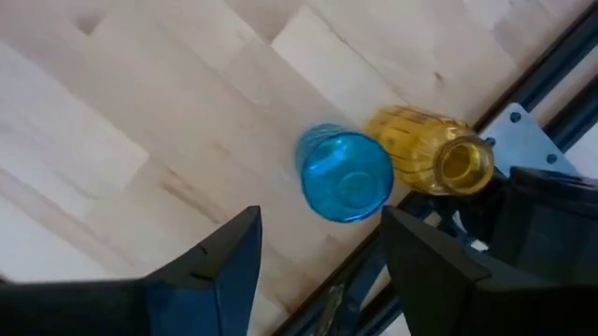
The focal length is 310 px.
Question: Please check if the yellow vase's width goes beyond 3 cm.
(A) No (B) Yes
Answer: B

Question: What's the overall length of the yellow vase?
(A) 6.7 cm (B) 9.9 cm (C) 4.6 cm (D) 14.6 cm
Answer: B

Question: How far is the yellow vase from me, looking through this camera?
(A) 30.5 cm (B) 11.7 cm (C) 18.9 cm (D) 49.3 cm
Answer: C

